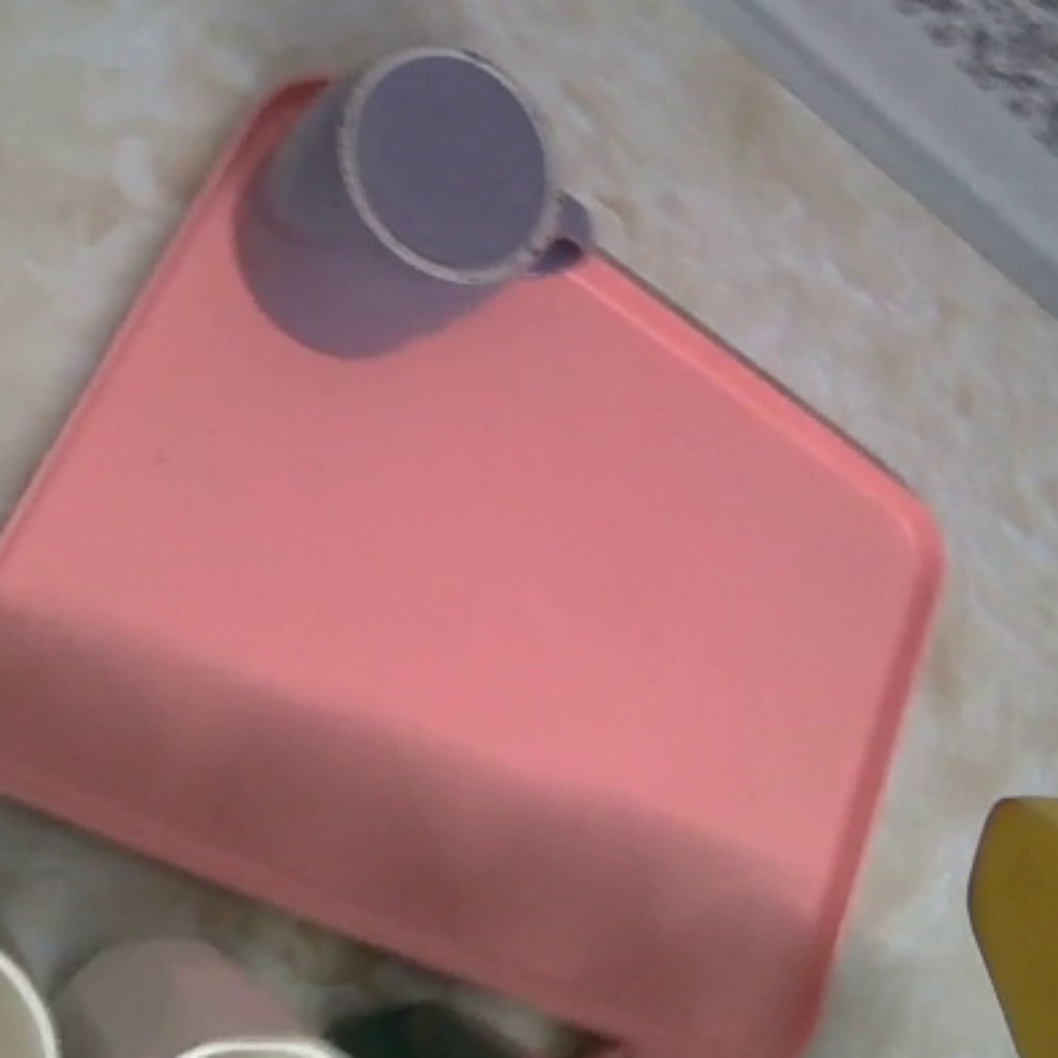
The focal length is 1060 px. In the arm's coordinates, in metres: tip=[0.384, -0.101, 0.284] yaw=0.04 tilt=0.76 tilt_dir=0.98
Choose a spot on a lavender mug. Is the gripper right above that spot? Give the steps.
Lavender mug: pixel (408, 196)
Where the gripper would land: (23, 669)
Error right in the image ≈ 0.085 m
Error up in the image ≈ 0.137 m
Image right, in the arm's axes = (cos(yaw), sin(yaw)) = (cos(0.04), sin(0.04)) = (0.999, 0.040)
Image up, in the arm's axes = (-sin(yaw), cos(yaw)) = (-0.040, 0.999)
Move = error right · image right + error up · image up = 0.085 · (0.999, 0.040) + 0.137 · (-0.040, 0.999) = (0.079, 0.140) m
Goal = tip + move = (0.384, -0.101) + (0.079, 0.140) = (0.463, 0.039) m
Length of the move = √(0.079² + 0.140²) = 0.161 m
Lined up (within 0.02 m)? 0.161 ≥ 0.02, so no
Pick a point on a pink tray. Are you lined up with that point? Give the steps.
Pink tray: pixel (491, 644)
Where the gripper would land: (23, 669)
Error right in the image ≈ 0.165 m
Error up in the image ≈ 0.005 m
Image right, in the arm's axes = (cos(yaw), sin(yaw)) = (cos(0.04), sin(0.04)) = (0.999, 0.040)
Image up, in the arm's axes = (-sin(yaw), cos(yaw)) = (-0.040, 0.999)
Move = error right · image right + error up · image up = 0.165 · (0.999, 0.040) + 0.005 · (-0.040, 0.999) = (0.165, 0.012) m
Goal = tip + move = (0.384, -0.101) + (0.165, 0.012) = (0.549, -0.089) m
Length of the move = √(0.165² + 0.012²) = 0.165 m
Lined up (within 0.02 m)? 0.165 ≥ 0.02, so no
